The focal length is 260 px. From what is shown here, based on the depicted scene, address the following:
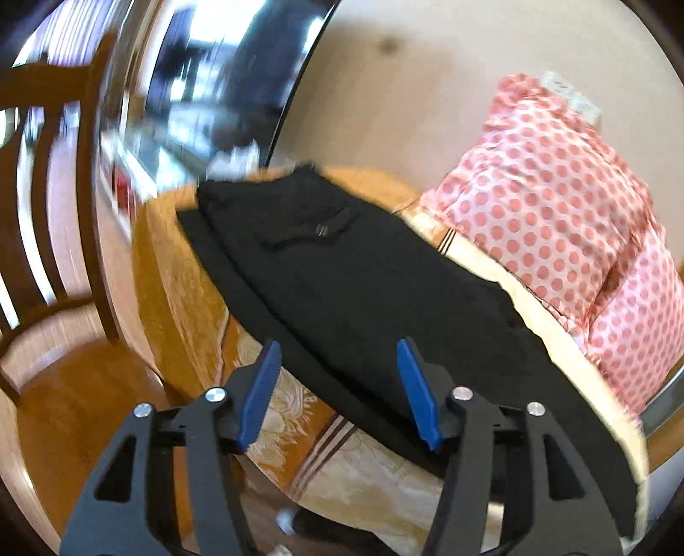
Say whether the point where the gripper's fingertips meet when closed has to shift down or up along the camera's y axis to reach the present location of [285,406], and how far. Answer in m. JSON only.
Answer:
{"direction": "down", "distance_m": 0.051}

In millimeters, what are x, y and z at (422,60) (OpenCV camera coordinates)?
(219, -594, 501)

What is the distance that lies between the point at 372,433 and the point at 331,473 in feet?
0.259

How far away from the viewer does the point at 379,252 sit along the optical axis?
9.08 inches

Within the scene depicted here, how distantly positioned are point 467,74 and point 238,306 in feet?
2.421

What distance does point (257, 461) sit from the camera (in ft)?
0.676

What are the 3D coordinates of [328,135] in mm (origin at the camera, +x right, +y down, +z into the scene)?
(-42, -449, 734)

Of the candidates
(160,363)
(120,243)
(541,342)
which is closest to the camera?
(541,342)

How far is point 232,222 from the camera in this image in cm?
17.9

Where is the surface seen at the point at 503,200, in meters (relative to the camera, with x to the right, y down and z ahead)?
(0.328, -0.159, 0.440)

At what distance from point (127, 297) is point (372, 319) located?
3.318 feet

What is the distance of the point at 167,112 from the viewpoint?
33.21 inches

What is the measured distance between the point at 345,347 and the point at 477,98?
691 mm

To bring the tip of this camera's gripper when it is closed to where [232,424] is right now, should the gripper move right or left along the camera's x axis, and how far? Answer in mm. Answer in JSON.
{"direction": "left", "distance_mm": 31}

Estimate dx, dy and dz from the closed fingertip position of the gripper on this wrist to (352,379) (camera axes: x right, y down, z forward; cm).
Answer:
(0.6, 1.9, 0.3)

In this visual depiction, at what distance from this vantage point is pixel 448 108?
532 mm

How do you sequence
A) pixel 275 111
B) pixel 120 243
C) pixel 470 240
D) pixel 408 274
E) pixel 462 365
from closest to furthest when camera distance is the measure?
1. pixel 462 365
2. pixel 408 274
3. pixel 470 240
4. pixel 275 111
5. pixel 120 243

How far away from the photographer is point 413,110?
582 mm

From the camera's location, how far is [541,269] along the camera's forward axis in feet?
1.398

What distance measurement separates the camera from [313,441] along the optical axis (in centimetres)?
15.4

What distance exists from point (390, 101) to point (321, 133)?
24.5 cm

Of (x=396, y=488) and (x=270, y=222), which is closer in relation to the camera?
(x=396, y=488)

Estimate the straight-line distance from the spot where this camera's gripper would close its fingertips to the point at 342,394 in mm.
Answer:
26

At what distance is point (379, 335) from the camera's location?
0.522 feet

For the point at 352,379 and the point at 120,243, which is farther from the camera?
the point at 120,243

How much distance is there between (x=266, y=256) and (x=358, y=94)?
0.710m
